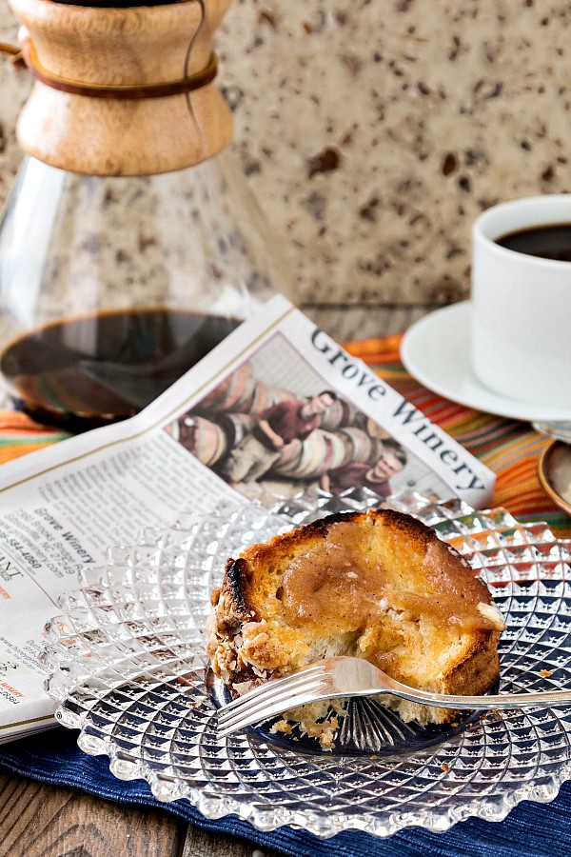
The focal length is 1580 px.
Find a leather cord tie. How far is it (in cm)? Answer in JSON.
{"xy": [117, 90], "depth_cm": 69.0}
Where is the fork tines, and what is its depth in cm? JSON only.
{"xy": [271, 700], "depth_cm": 52.3}
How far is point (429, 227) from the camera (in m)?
0.88
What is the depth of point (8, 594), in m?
0.61
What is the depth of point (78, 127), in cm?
69.9
